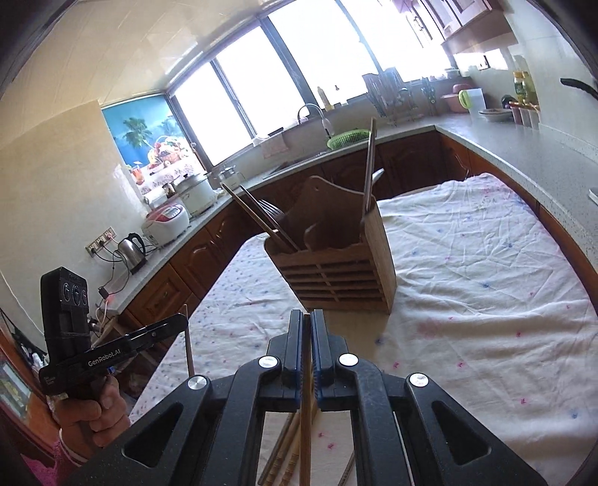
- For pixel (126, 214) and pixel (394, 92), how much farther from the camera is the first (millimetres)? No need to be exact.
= 194
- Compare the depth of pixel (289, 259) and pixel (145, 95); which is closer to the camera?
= pixel (289, 259)
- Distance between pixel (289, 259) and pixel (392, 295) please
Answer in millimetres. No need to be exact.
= 151
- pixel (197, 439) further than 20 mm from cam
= Yes
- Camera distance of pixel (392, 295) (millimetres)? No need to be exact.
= 301
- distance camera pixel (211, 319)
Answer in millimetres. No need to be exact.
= 469
